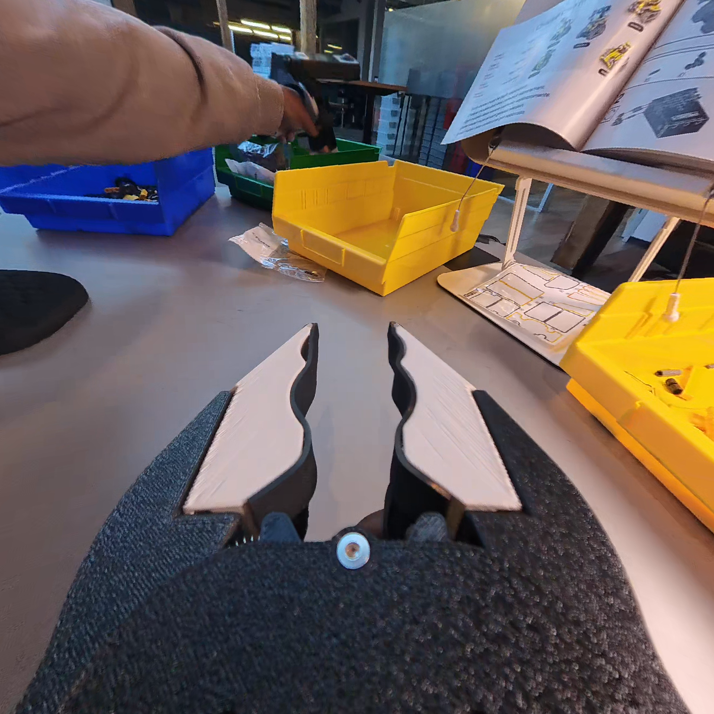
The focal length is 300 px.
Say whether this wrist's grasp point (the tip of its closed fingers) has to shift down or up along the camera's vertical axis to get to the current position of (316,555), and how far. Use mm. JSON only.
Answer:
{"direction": "down", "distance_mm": 48}

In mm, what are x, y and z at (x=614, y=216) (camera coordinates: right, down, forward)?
(1344, -732, 1561)

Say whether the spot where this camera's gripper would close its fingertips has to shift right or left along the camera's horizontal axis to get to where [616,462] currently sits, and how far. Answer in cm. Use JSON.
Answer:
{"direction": "right", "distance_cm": 19.7}

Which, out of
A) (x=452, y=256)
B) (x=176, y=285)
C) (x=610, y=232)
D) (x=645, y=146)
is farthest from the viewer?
(x=610, y=232)

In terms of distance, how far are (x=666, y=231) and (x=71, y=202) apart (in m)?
0.670

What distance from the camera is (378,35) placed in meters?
4.825

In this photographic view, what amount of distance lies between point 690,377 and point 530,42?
37.0 centimetres

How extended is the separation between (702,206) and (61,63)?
49.8 centimetres

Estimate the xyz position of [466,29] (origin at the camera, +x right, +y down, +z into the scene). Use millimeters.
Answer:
(1374, -4089, 3745)

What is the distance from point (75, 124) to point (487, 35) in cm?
523.5

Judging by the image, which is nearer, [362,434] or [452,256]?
[362,434]

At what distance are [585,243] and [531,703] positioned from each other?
273.4cm

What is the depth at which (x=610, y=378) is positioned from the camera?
223 mm

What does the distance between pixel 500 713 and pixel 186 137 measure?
487 millimetres

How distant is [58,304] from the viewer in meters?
0.286

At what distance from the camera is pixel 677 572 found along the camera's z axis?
17.4cm

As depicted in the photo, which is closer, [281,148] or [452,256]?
[452,256]

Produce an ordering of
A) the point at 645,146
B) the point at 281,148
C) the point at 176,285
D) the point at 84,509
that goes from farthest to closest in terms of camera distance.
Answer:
the point at 281,148, the point at 176,285, the point at 645,146, the point at 84,509

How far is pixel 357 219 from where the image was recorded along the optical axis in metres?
0.545

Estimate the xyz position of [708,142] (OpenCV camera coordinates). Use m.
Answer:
(0.228, -0.139, 0.195)

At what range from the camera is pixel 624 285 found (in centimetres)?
22.3

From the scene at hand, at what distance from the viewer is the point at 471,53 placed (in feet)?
12.432

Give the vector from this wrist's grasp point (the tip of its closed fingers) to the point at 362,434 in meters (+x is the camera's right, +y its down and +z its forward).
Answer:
(0.004, 0.073, 0.073)

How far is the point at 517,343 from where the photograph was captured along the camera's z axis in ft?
1.088

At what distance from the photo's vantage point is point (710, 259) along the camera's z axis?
4.548 ft

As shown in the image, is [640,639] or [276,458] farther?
[276,458]

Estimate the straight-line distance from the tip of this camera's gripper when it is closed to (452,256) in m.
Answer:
0.383
